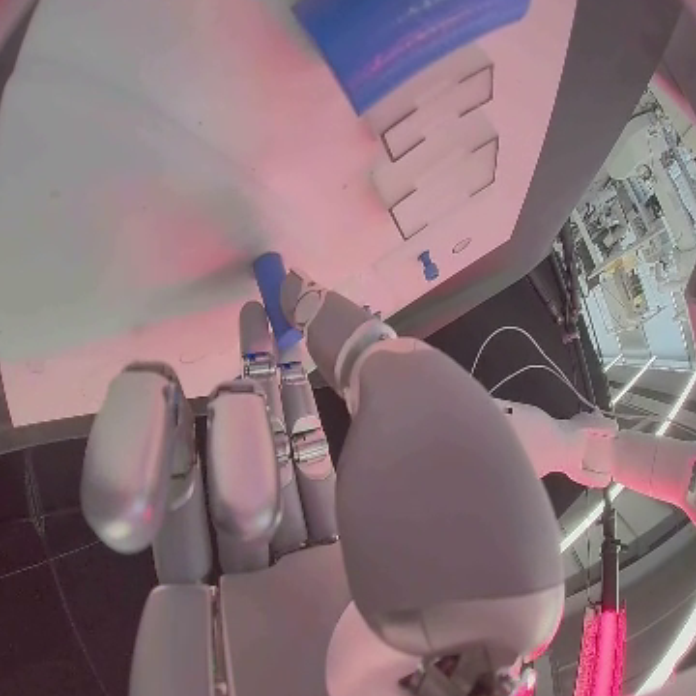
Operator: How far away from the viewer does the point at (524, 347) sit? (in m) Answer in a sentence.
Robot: I'd say 0.66m.
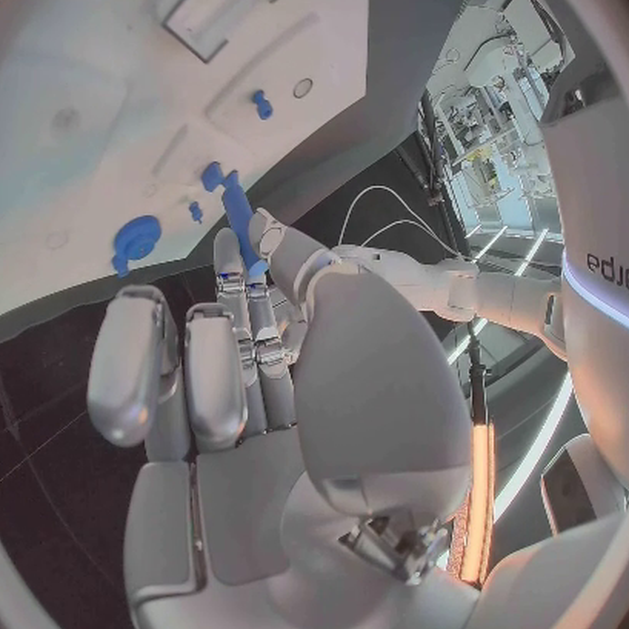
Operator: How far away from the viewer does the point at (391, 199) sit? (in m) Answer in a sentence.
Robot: I'd say 0.65m.
